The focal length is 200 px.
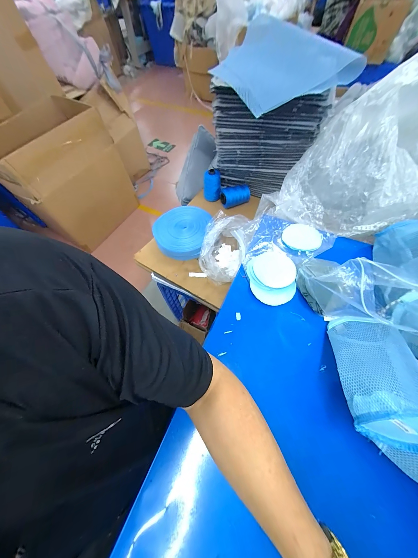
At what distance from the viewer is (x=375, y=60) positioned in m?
1.581

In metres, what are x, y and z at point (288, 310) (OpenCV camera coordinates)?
(0.188, 0.075, 0.470)

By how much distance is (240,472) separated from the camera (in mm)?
227

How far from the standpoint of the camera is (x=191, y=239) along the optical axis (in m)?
0.667

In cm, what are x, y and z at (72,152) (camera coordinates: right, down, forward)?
(-82.2, -76.3, 120.1)

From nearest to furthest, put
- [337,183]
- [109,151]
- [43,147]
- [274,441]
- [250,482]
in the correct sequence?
[250,482] < [274,441] < [337,183] < [43,147] < [109,151]

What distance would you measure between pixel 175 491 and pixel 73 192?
1.573 metres

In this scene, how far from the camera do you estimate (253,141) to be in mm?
639

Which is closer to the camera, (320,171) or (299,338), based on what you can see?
(299,338)

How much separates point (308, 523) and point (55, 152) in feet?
5.526

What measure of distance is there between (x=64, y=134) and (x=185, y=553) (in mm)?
1686

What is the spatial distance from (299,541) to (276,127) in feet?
2.627

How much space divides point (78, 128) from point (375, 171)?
4.831 feet

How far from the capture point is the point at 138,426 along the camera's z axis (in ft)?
1.175

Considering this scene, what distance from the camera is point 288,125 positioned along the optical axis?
1.856ft

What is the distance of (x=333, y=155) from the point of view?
1.777 feet

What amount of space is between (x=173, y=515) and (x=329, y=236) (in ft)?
2.225

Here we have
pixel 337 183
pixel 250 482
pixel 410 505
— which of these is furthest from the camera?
pixel 337 183

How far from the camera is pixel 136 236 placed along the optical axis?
1.686 meters

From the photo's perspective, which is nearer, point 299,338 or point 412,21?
point 299,338

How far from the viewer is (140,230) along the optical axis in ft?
5.542

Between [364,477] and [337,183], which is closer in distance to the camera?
[364,477]

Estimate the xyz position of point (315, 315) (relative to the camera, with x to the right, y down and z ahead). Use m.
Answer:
(0.247, 0.084, 0.464)
